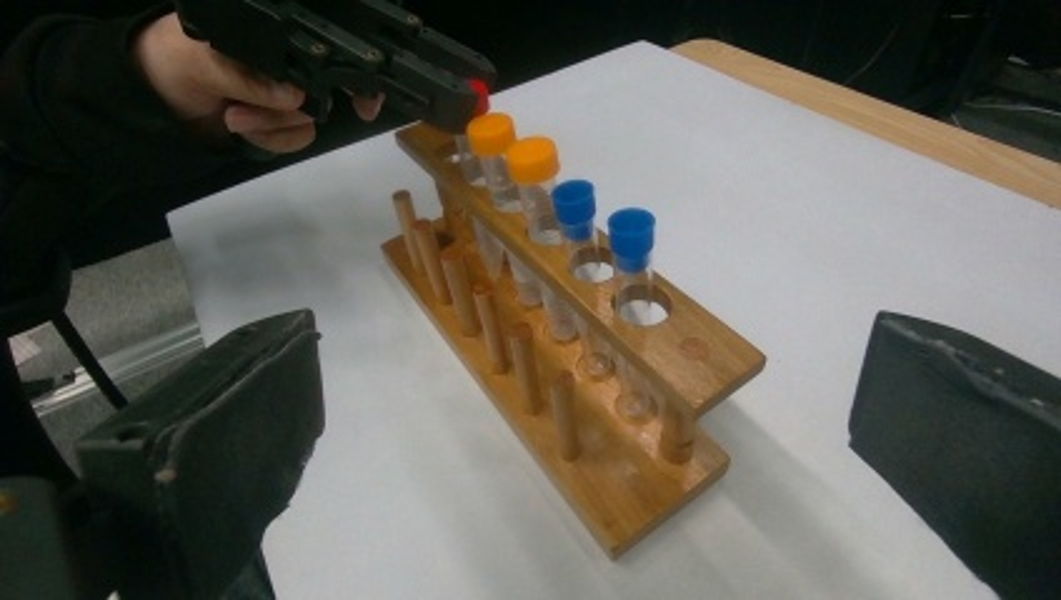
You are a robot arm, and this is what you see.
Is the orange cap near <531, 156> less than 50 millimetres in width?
yes
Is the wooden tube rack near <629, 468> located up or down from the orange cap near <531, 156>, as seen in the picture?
down
